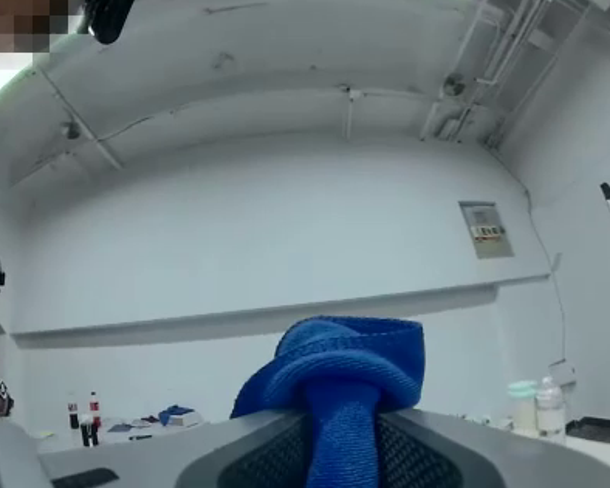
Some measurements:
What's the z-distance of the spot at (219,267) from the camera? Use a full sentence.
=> The z-distance from the camera to the spot at (219,267) is 1.67 meters.
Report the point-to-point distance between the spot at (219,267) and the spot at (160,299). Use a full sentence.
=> The direct distance between the spot at (219,267) and the spot at (160,299) works out to 0.51 meters.
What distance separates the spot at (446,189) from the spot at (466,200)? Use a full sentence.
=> Going straight from the spot at (446,189) to the spot at (466,200) covers 0.21 meters.
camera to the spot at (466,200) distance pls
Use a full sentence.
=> As far as I can tell, the spot at (466,200) is 1.80 meters from the camera.
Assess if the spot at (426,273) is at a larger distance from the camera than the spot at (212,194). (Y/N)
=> N.
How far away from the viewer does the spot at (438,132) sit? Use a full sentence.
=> In camera coordinates, the spot at (438,132) has a depth of 2.15 meters.
